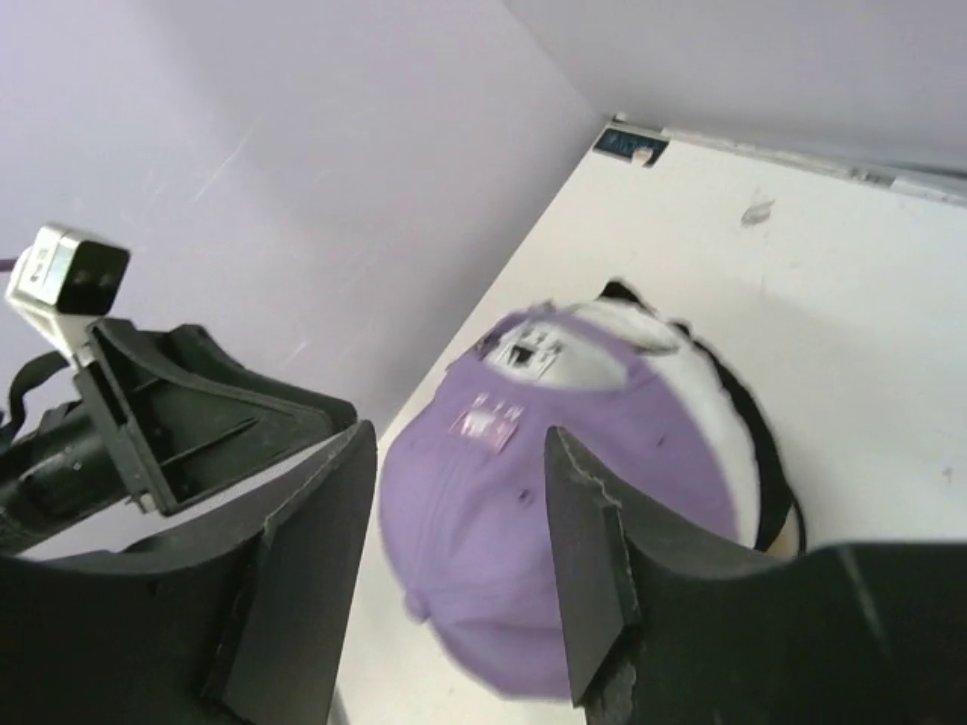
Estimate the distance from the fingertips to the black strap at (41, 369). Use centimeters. It's 27.6 cm.
